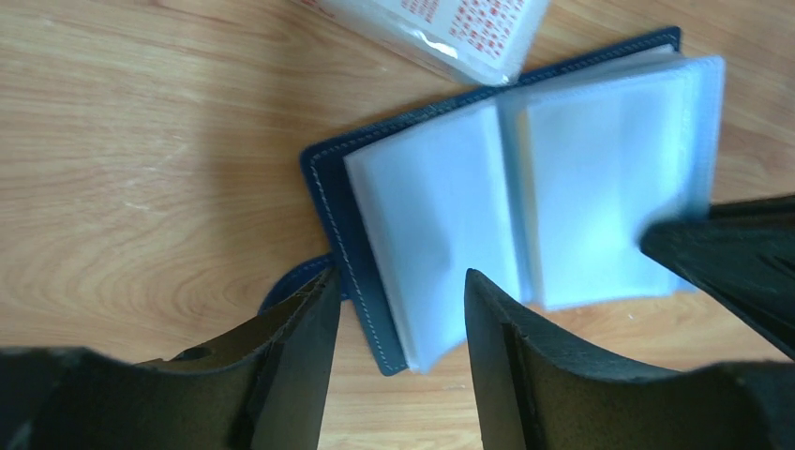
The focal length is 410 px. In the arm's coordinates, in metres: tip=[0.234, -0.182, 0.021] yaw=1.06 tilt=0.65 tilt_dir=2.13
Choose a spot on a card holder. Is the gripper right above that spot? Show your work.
Card holder: at (323, 171)
Where the gripper would land: (400, 276)
Offset right in the picture ~ -0.024 m
Offset up in the picture ~ 0.038 m
Picture right, in the arm's axes = (cos(yaw), sin(yaw)) = (cos(1.06), sin(1.06)) = (0.489, 0.872)
Picture up, in the arm's axes = (-sin(yaw), cos(yaw)) = (-0.872, 0.489)
Move = offset right * picture right + offset up * picture up = -0.024 * (0.489, 0.872) + 0.038 * (-0.872, 0.489) = (-0.045, -0.002) m
New position = tip + move = (0.234, -0.182) + (-0.045, -0.002) = (0.189, -0.184) m
Distance to move = sqrt((-0.045)**2 + (-0.002)**2) = 0.045 m
Lined up (within 0.02 m)? 0.045 >= 0.02, so no
